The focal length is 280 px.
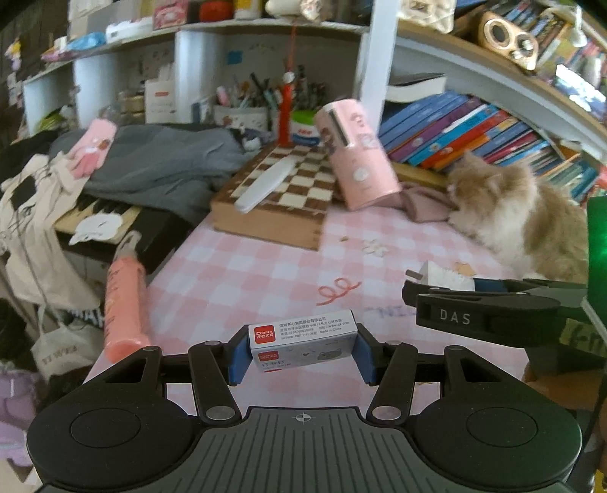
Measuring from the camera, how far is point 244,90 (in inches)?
23.68

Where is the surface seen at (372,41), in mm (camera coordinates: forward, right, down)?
(345, 108, -354)

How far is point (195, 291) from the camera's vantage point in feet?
0.928

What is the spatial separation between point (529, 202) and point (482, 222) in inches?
4.05

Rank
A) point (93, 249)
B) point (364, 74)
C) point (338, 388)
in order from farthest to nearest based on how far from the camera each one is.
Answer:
point (364, 74)
point (93, 249)
point (338, 388)

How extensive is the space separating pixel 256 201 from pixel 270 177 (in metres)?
0.067

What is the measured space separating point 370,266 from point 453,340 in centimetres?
13.7

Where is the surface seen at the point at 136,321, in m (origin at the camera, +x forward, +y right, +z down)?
(0.203, -0.141, 0.050)

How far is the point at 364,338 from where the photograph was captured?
11.4 centimetres

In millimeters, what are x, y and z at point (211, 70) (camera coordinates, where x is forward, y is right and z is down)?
(593, -248, -501)

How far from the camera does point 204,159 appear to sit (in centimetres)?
38.0

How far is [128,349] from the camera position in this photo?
0.187 m

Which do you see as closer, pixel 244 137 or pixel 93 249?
pixel 93 249

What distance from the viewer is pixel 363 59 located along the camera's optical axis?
39.4 centimetres

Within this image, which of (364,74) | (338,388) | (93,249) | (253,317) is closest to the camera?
(338,388)

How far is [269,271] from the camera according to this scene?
32.0 cm

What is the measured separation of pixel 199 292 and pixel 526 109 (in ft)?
2.813

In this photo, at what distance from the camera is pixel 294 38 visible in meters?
0.581

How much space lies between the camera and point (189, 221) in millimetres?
375

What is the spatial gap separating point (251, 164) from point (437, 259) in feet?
1.053

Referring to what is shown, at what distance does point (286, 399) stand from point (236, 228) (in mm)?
224

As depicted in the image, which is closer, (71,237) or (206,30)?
(71,237)
